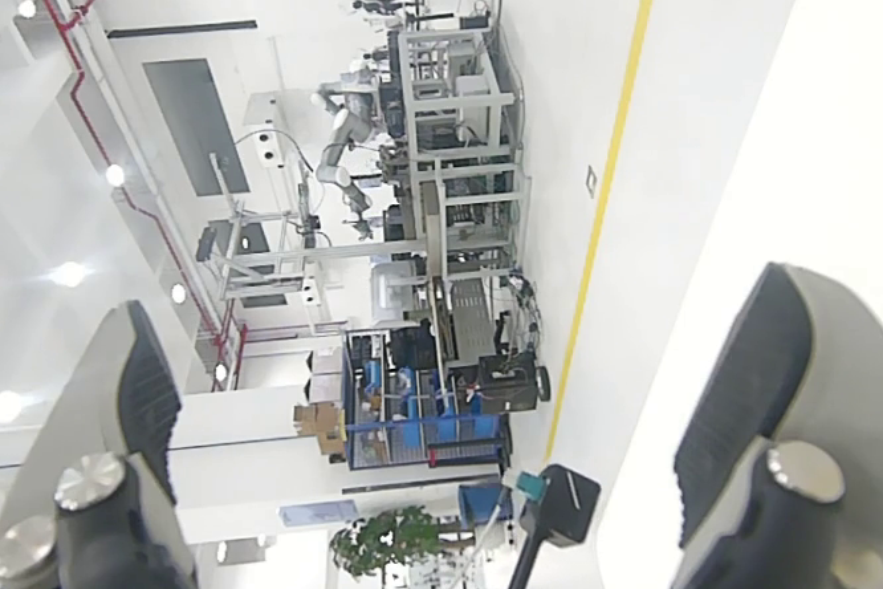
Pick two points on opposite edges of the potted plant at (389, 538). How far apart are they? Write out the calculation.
True size ≈ 115.4 cm
Opposite edges: (332, 557), (438, 522)
Size in the image = √((438 − 332)² + (557 − 522)²) = 112 px
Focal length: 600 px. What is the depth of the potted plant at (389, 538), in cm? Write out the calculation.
Distance from the camera = focal length × true size / size in the image = 600 × 115.4 / 112 = 618.2 cm
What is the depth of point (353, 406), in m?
5.514
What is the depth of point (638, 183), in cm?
234.2
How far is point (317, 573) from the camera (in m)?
6.319
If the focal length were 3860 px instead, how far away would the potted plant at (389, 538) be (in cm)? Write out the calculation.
Distance from the camera = focal length × true size / size in the image = 3860 × 115.4 / 112 = 3977.2 cm
